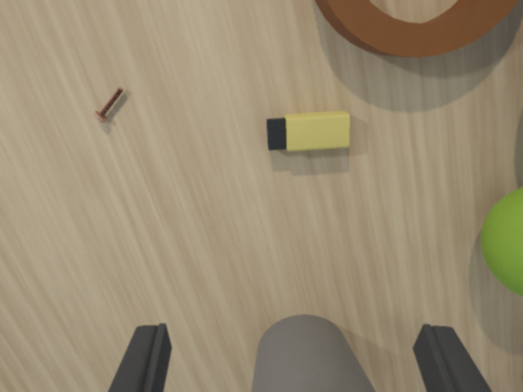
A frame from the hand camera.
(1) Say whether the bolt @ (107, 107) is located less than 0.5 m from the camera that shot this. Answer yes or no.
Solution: yes
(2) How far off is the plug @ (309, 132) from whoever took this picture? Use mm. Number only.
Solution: 207
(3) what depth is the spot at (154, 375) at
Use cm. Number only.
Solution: 10
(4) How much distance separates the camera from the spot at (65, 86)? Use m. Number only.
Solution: 0.21
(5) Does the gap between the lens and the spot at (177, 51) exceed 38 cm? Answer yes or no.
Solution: no
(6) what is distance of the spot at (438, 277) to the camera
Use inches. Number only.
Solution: 10
